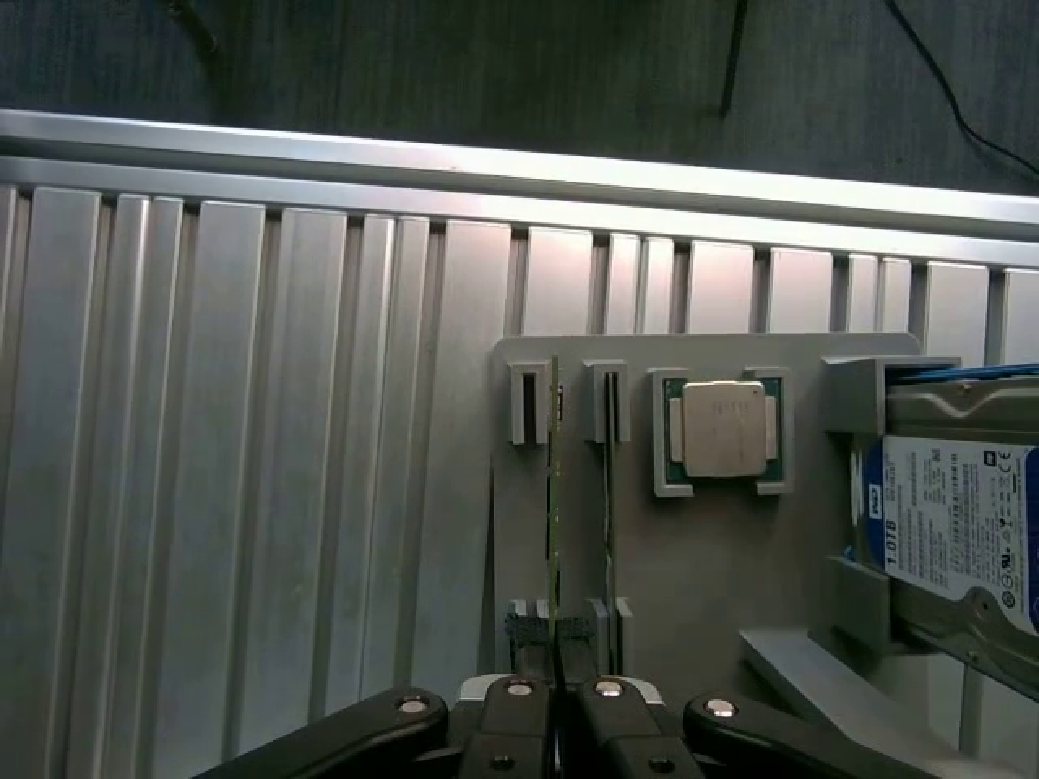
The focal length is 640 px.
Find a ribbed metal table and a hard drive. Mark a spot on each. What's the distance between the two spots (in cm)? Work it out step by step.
Ribbed metal table: pixel (242, 453), depth ≈ 30.5 cm
Hard drive: pixel (957, 521), depth ≈ 22.5 cm
Difference in the image plane ≈ 28.9 cm
Depth difference = 30.5 − 22.5 = 8.0 cm
Total distance = √(difference in the image plane² + depth difference²) = √(28.9² + 8.0²) = 30.0 cm
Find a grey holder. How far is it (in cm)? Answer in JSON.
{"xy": [715, 568], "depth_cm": 30.0}
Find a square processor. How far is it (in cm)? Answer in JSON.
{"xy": [721, 429], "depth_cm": 28.7}
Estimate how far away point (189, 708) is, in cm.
30.1
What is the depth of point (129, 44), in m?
1.163
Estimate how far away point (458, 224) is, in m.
0.310
